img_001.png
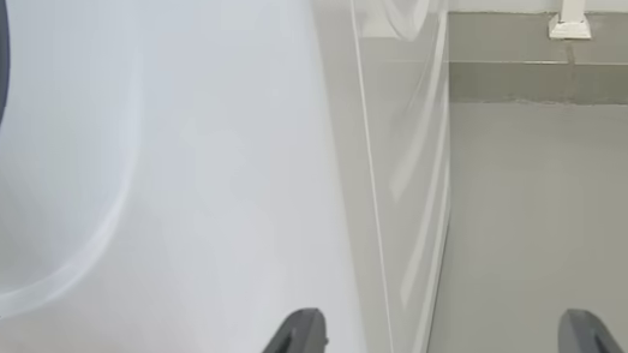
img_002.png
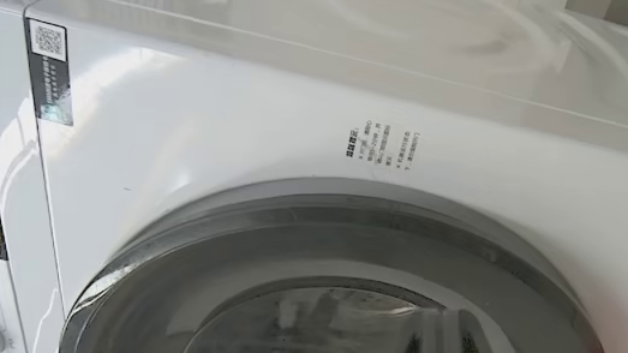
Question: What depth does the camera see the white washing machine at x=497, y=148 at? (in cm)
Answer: 40.0

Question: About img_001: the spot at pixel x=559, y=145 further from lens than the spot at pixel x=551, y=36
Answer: No

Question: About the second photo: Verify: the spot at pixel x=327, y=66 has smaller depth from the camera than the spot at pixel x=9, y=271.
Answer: Yes

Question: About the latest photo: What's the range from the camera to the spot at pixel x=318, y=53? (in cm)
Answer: 44.8

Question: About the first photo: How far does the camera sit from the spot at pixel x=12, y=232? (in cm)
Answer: 36.1

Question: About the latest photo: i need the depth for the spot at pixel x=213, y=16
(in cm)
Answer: 47.2

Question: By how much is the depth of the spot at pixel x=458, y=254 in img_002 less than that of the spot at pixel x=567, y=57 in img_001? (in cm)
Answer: 61.9

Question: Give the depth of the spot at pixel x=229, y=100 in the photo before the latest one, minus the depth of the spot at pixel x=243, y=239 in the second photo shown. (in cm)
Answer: -15.4

